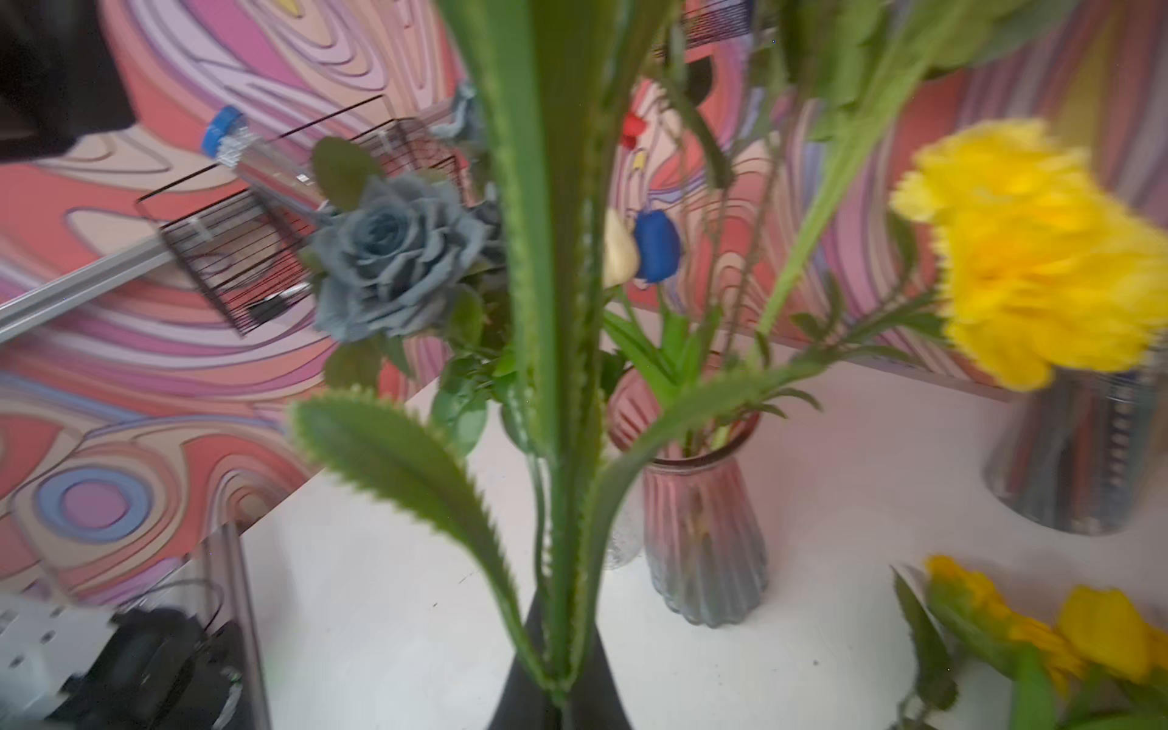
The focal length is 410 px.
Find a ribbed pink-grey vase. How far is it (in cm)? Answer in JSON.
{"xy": [703, 536], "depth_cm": 30.4}
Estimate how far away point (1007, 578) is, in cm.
32.0
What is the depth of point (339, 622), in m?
0.471
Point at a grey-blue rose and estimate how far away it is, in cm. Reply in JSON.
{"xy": [399, 249], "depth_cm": 21.0}
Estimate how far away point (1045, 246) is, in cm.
10.0
